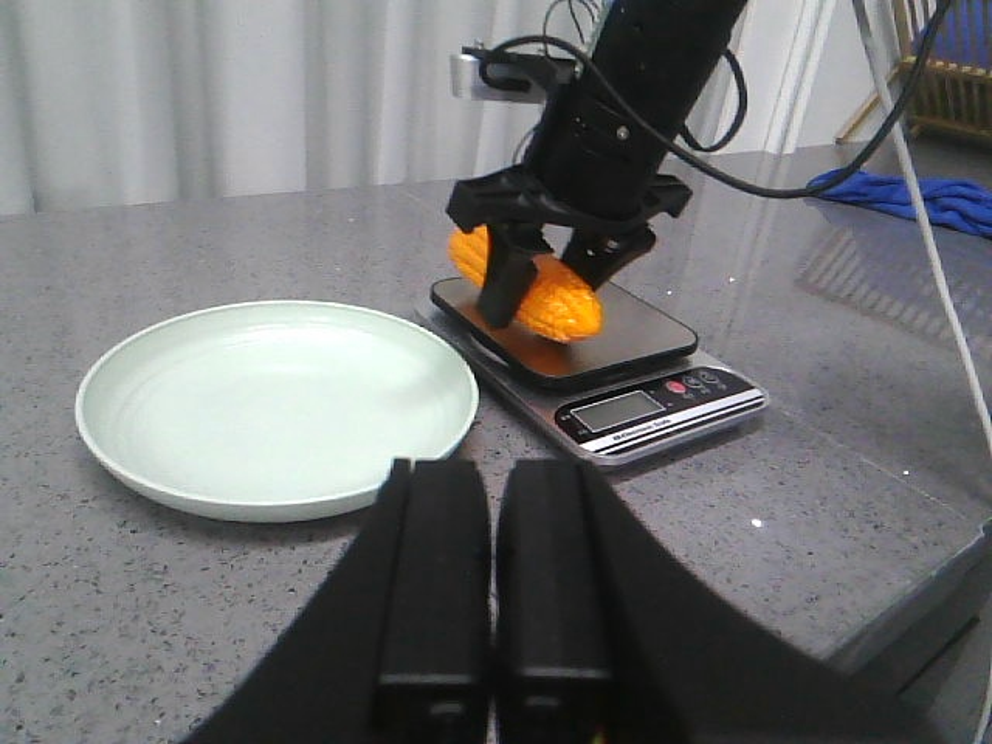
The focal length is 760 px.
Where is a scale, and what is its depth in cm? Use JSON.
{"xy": [617, 396], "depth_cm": 43.2}
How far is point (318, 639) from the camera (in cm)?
7.3
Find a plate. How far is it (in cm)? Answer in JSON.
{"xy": [253, 411], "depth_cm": 41.1}
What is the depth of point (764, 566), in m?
0.35
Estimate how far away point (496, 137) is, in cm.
84.9
